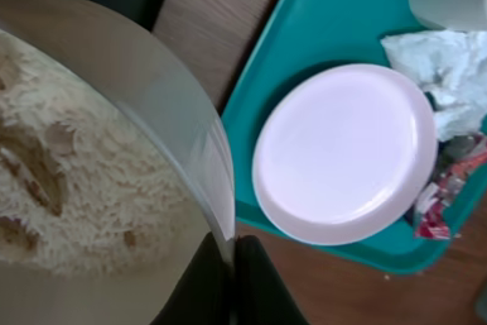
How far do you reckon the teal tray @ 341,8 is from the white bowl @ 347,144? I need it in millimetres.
132
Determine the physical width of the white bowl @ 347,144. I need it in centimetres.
18.6
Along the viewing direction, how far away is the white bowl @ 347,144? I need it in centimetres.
40.4
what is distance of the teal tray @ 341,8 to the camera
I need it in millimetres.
363
